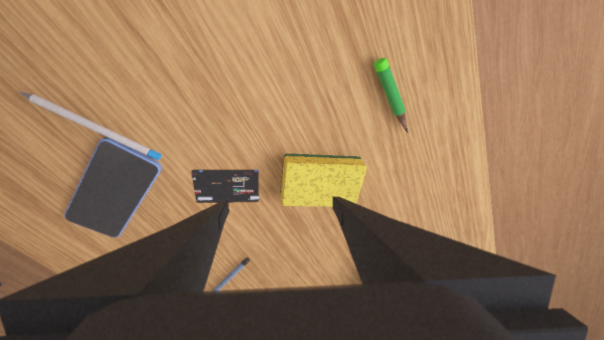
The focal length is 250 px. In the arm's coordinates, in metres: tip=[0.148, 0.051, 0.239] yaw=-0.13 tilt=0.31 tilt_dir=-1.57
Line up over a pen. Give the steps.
Pen: pixel (91, 125)
Going straight down, the gripper lands at: (271, 110)
Gap right in the image ≈ -0.196 m
Gap up in the image ≈ -0.006 m
Image right, in the arm's axes = (cos(yaw), sin(yaw)) = (cos(-0.13), sin(-0.13)) = (0.992, -0.130)
Image up, in the arm's axes = (-sin(yaw), cos(yaw)) = (0.130, 0.992)
Move = gap right · image right + gap up · image up = -0.196 · (0.992, -0.130) + (-0.006) · (0.130, 0.992) = (-0.195, 0.020) m
Target = tip + move = (0.148, 0.051) + (-0.195, 0.020) = (-0.047, 0.071) m
Length of the move = √((-0.195)² + 0.020²) = 0.196 m
Already lined up (within 0.02 m)? 0.196 ≥ 0.02, so no
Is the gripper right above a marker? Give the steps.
Marker: pixel (390, 90)
Going straight down, the gripper lands at: (271, 110)
Gap right in the image ≈ 0.131 m
Gap up in the image ≈ 0.022 m
Image right, in the arm's axes = (cos(yaw), sin(yaw)) = (cos(-0.13), sin(-0.13)) = (0.992, -0.130)
Image up, in the arm's axes = (-sin(yaw), cos(yaw)) = (0.130, 0.992)
Move = gap right · image right + gap up · image up = 0.131 · (0.992, -0.130) + 0.022 · (0.130, 0.992) = (0.133, 0.005) m
Target = tip + move = (0.148, 0.051) + (0.133, 0.005) = (0.281, 0.056) m
Length of the move = √(0.133² + 0.005²) = 0.133 m
Lined up (within 0.02 m)? 0.133 ≥ 0.02, so no
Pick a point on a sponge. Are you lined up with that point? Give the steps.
Sponge: pixel (320, 179)
Going straight down, the gripper lands at: (271, 110)
Gap right in the image ≈ 0.057 m
Gap up in the image ≈ -0.081 m
Image right, in the arm's axes = (cos(yaw), sin(yaw)) = (cos(-0.13), sin(-0.13)) = (0.992, -0.130)
Image up, in the arm's axes = (-sin(yaw), cos(yaw)) = (0.130, 0.992)
Move = gap right · image right + gap up · image up = 0.057 · (0.992, -0.130) + (-0.081) · (0.130, 0.992) = (0.046, -0.088) m
Target = tip + move = (0.148, 0.051) + (0.046, -0.088) = (0.194, -0.037) m
Length of the move = √(0.046² + (-0.088)²) = 0.099 m
Lined up (within 0.02 m)? 0.099 ≥ 0.02, so no
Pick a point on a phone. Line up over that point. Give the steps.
Phone: pixel (111, 188)
Going straight down, the gripper lands at: (271, 110)
Gap right in the image ≈ -0.204 m
Gap up in the image ≈ -0.090 m
Image right, in the arm's axes = (cos(yaw), sin(yaw)) = (cos(-0.13), sin(-0.13)) = (0.992, -0.130)
Image up, in the arm's axes = (-sin(yaw), cos(yaw)) = (0.130, 0.992)
Move = gap right · image right + gap up · image up = -0.204 · (0.992, -0.130) + (-0.090) · (0.130, 0.992) = (-0.214, -0.063) m
Target = tip + move = (0.148, 0.051) + (-0.214, -0.063) = (-0.066, -0.012) m
Length of the move = √((-0.214)² + (-0.063)²) = 0.223 m
Already lined up (within 0.02 m)? 0.223 ≥ 0.02, so no
